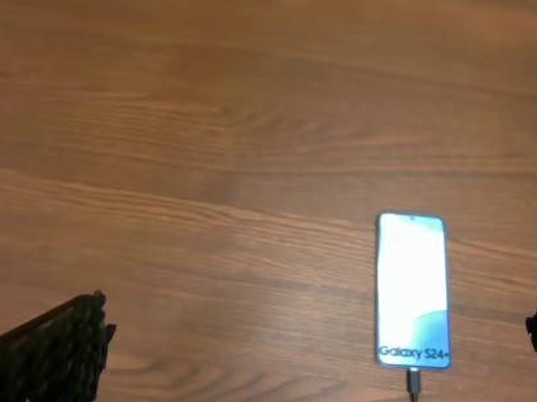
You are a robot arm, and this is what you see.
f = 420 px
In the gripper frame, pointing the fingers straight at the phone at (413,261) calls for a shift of 11.4 centimeters right and 21.8 centimeters down.
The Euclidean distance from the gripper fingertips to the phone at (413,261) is 38.7 centimeters.
